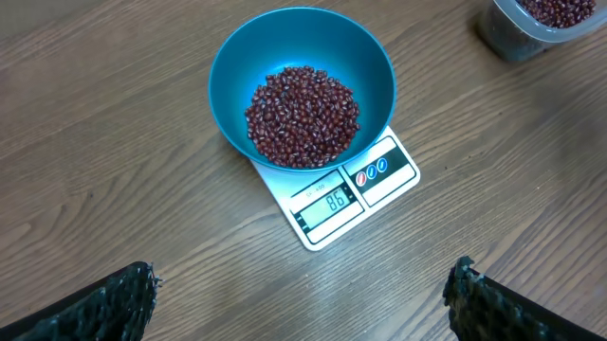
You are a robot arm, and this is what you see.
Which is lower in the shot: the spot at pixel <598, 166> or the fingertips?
the fingertips
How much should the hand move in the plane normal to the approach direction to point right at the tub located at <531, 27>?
251 millimeters to the right; 67 millimeters up
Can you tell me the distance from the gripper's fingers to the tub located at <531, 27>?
398 millimeters
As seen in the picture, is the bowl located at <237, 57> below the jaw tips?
no
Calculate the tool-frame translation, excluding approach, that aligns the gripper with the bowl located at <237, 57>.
67 millimeters to the left; 40 millimeters up
